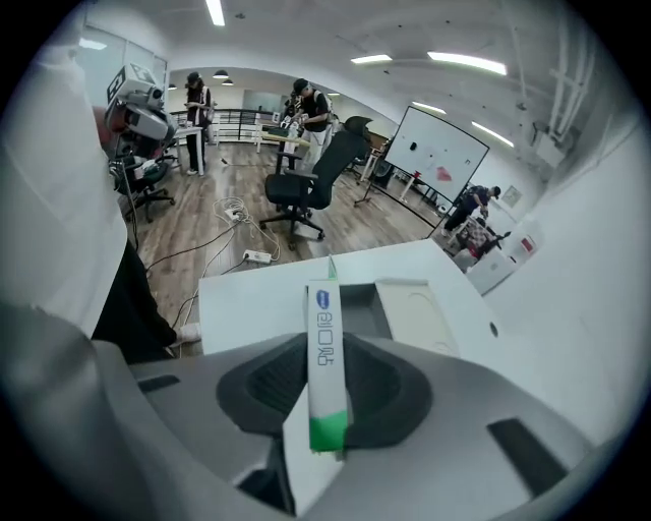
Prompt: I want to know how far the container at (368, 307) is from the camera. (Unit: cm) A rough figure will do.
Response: 29cm.

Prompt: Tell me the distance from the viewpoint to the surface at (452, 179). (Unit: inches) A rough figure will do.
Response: 60in.

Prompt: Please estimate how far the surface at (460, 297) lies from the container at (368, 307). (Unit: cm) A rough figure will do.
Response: 42cm.

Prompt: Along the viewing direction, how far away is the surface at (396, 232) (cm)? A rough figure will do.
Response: 227cm.

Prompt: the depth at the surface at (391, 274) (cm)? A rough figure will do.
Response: 40cm.

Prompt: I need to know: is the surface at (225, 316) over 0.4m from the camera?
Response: No.

